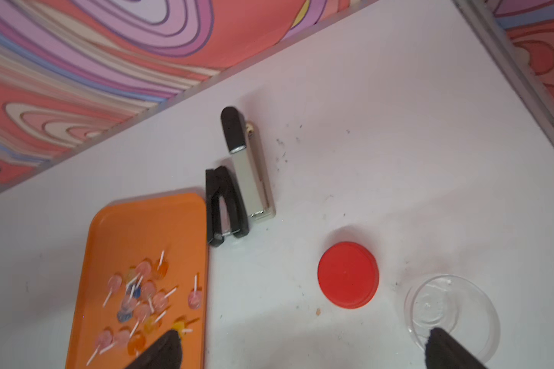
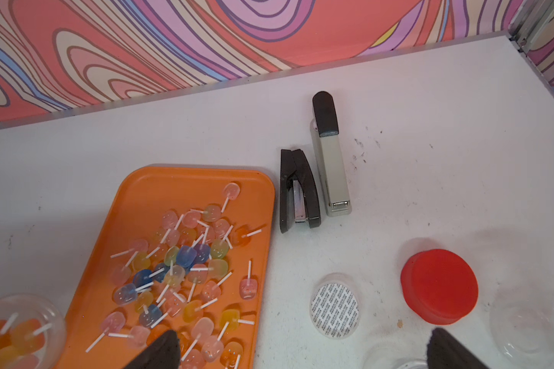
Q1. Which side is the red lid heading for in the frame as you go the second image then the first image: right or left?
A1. Left.

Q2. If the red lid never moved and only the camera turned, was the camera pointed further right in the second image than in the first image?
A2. No.

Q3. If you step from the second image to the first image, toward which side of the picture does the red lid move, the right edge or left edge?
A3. Left edge.

